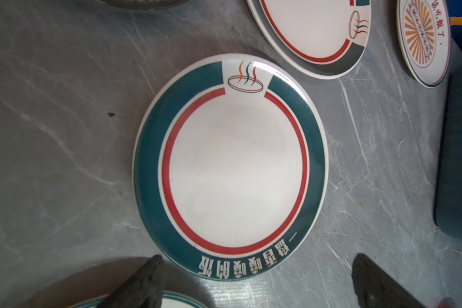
Q1. The green-and-red-rimmed plate located at column 232, row 171 — how far ahead of the fingertips along the approach axis? Give it in cm. Reply in plain English.
A1. The green-and-red-rimmed plate located at column 232, row 171: 9.6 centimetres.

Q2. Is the pointing axis of your fingers within 4 centimetres of the green-and-red-rimmed plate located at column 232, row 171? Answer yes or no.
A2. yes

